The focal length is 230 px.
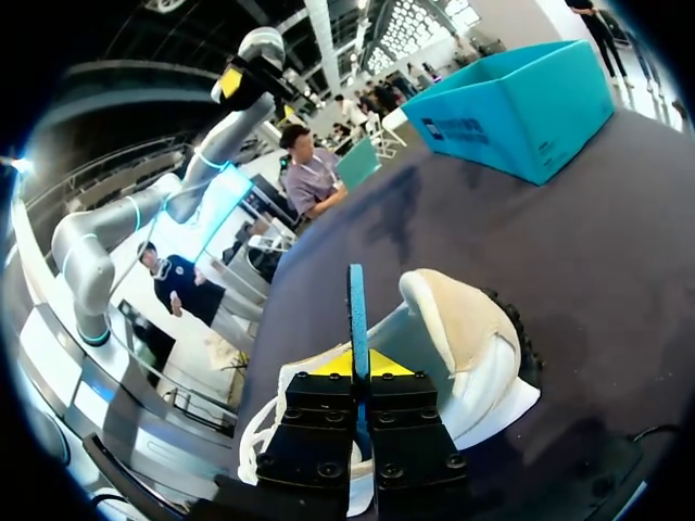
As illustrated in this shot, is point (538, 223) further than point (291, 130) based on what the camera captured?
No

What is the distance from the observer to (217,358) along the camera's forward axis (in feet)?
6.676

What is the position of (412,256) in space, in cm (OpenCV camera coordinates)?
(6.7, -1.4, 30.7)

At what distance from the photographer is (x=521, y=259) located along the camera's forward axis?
7.13 inches

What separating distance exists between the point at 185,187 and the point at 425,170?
0.647 meters

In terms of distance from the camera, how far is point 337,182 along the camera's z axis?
1531 millimetres

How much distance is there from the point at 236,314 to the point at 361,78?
7.050 m

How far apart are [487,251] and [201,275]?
211.5 centimetres

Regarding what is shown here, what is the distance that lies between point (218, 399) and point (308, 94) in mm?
7809

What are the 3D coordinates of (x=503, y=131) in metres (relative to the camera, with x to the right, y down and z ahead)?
(0.168, -0.161, 0.199)

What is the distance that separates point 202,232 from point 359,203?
6.647 feet

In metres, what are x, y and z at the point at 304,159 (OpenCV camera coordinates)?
(-0.406, -0.754, 1.439)

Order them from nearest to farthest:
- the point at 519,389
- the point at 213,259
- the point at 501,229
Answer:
the point at 519,389
the point at 501,229
the point at 213,259

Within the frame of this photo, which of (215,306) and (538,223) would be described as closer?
(538,223)

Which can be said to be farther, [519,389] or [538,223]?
[538,223]

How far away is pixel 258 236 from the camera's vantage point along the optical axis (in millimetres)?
3542

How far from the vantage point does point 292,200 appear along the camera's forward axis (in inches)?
61.22

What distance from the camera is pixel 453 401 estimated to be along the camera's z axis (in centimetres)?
7.8

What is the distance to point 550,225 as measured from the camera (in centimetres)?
17.3

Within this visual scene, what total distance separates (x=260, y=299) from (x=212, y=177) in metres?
2.694

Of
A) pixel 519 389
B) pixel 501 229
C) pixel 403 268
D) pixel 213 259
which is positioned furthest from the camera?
pixel 213 259

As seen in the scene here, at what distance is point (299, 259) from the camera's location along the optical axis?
0.677 metres

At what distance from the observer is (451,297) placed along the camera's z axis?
0.097m
